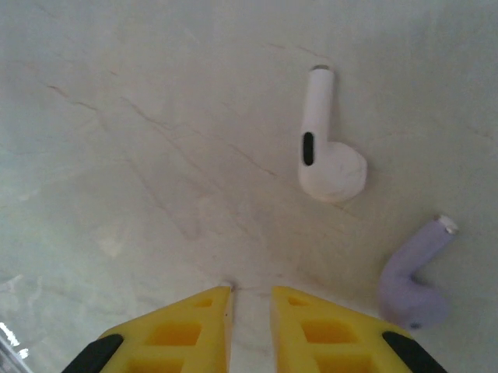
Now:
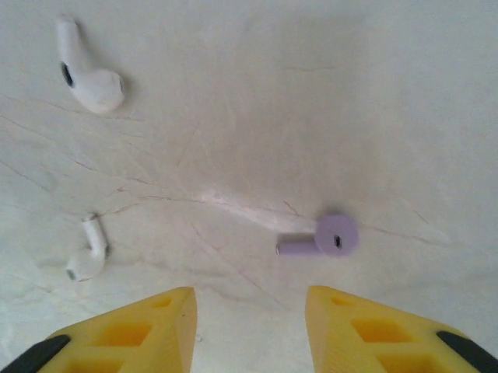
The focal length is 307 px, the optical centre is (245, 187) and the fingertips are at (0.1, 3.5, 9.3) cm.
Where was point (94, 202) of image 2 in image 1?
[238, 273]
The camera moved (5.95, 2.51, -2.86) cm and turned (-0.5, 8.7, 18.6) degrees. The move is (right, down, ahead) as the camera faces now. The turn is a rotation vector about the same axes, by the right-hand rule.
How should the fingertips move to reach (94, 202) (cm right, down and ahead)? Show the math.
In image 1: (238, 273)
Lens distortion: small
Without the rotation = (238, 273) rotated by (0.5, -8.7, -18.6) degrees = (220, 276)
Parallax in x = 220 - 94 = 126 px
Pixels from centre = 220 - 245 = -25 px
Depth = (focal length × move right - pixels from centre × move ahead) / parallax = (307 × 5.95 - (-25) × (-2.86)) / 126 = (1826.65 - 71.5) / 126 = 1755.15 / 126 = 13.9 cm
Right of the camera = (x - centre x) × depth / focal length = (94 - 245) × 13.9 / 307 = -6.8 cm
Down from the camera = (y - centre y) × depth / focal length = (202 - 187) × 13.9 / 307 = 0.7 cm
Offset = (right, down, depth) - fingertips = (-6.8, 0.7, 13.9) - (0.1, 3.5, 9.3) = (-6.9, -2.8, 4.6) cm
Between the fingers? no
